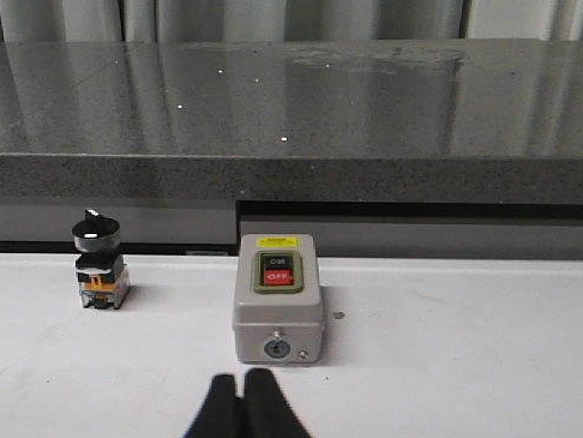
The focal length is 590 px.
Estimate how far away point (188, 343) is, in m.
0.416
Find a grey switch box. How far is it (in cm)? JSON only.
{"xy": [277, 323], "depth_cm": 37.3}
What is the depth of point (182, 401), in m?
0.365
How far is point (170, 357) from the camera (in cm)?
40.3
